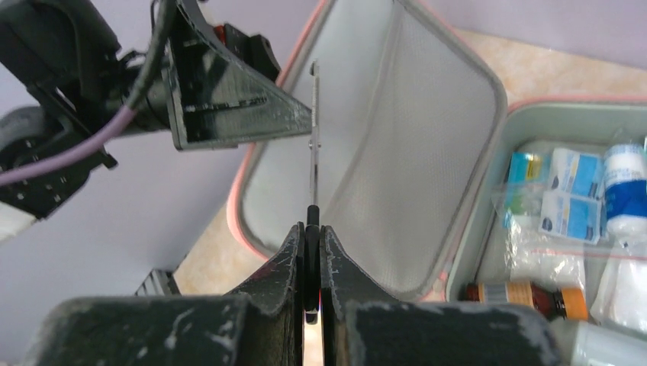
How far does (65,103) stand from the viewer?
21.5 centimetres

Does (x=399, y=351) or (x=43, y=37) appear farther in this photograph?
(x=43, y=37)

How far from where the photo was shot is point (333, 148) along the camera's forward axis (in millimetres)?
256

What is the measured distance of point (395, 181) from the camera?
0.28 m

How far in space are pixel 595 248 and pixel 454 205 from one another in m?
0.14

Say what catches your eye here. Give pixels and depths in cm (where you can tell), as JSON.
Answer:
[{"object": "mesh pocket", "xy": [397, 137]}, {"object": "brown bottle", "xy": [526, 293], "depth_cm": 31.7}]

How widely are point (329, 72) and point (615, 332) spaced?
33.0 centimetres

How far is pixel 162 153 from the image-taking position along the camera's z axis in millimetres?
638

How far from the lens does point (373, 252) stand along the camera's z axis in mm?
282

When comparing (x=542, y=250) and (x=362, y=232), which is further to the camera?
(x=542, y=250)

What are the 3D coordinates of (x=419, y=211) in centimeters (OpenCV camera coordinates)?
(8.7, 2.4, 30.2)

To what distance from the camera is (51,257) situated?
61.1cm

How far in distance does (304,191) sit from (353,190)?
4.3 centimetres

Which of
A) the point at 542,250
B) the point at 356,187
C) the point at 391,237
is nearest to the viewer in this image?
the point at 356,187

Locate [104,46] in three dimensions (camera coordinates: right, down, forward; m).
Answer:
(-0.143, -0.090, 0.213)

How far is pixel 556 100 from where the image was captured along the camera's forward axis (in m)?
0.33

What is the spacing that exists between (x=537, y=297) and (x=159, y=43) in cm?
37.4

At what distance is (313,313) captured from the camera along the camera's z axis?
0.11m
